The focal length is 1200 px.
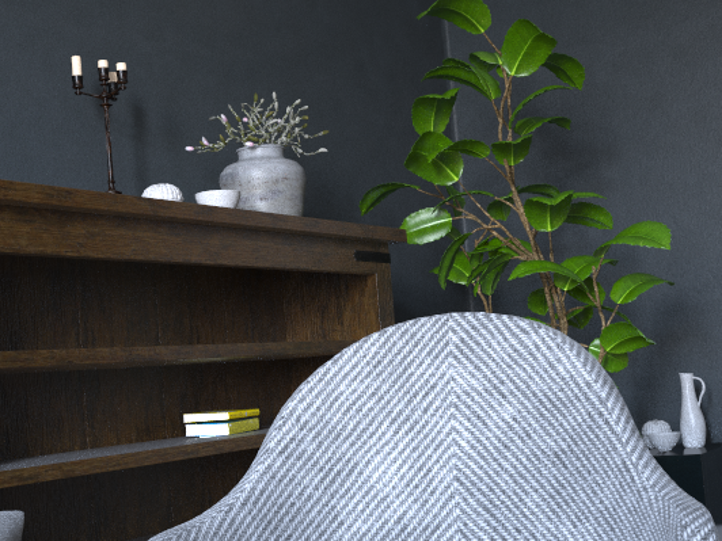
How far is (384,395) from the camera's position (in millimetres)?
1577

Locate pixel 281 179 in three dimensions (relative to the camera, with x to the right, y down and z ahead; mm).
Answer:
(-218, -249, 3312)

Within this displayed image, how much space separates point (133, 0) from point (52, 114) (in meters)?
0.51

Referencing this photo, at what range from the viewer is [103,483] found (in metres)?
3.03

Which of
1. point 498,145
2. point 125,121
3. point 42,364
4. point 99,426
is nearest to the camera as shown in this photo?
point 42,364

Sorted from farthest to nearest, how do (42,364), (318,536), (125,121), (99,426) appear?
(125,121)
(99,426)
(42,364)
(318,536)

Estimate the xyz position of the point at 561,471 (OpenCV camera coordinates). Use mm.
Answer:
(245, 246, 1465)

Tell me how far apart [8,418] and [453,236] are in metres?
1.76

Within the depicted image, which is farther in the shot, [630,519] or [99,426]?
[99,426]

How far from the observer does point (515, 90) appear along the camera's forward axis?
4.93 metres

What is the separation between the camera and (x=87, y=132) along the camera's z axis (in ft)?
10.5

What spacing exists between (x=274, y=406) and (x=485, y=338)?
219 cm

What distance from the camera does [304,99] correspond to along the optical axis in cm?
412

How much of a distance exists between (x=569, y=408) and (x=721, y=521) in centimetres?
286

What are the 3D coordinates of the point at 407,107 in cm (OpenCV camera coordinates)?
(18, -64, 475)

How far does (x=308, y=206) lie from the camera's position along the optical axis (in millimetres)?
4065

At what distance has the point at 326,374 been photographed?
1.57 m

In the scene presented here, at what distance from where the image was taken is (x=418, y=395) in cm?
158

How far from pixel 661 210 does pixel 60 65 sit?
7.97 ft

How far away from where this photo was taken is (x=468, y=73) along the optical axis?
12.5 ft

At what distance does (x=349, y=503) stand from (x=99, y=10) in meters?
2.14

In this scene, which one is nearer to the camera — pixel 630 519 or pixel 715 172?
pixel 630 519

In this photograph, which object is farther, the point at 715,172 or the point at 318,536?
the point at 715,172
